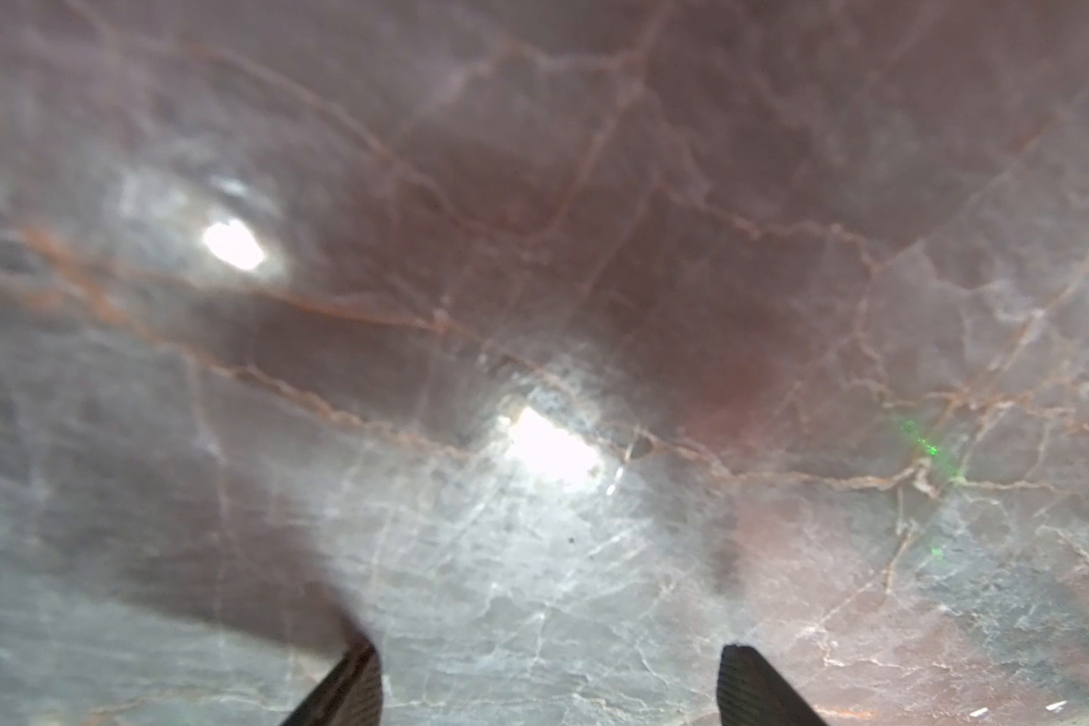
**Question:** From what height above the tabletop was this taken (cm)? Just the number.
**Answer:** 5.1

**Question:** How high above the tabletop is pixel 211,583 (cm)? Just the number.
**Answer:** 0.0

